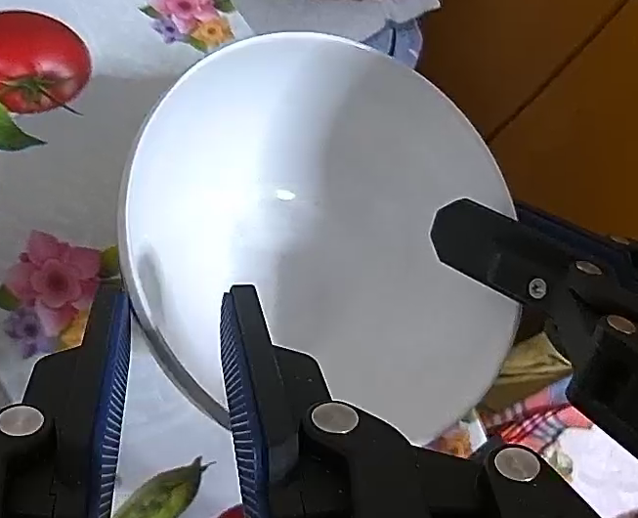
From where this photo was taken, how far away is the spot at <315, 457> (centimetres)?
8.2

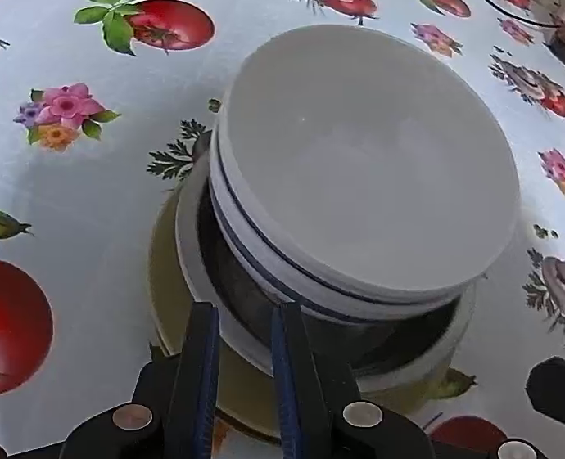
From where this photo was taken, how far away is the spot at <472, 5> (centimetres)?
54.6

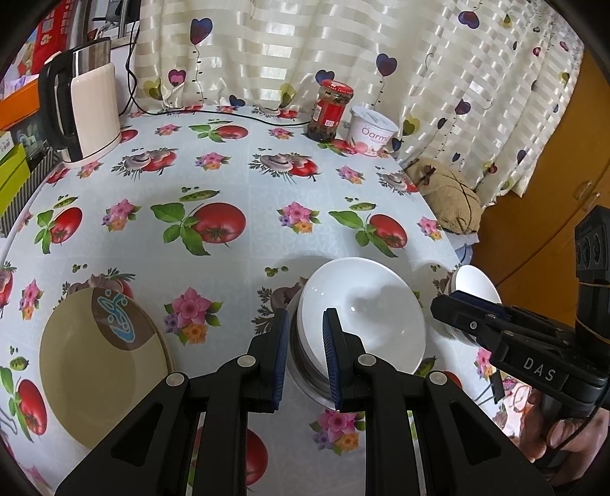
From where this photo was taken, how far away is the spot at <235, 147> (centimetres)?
37.6

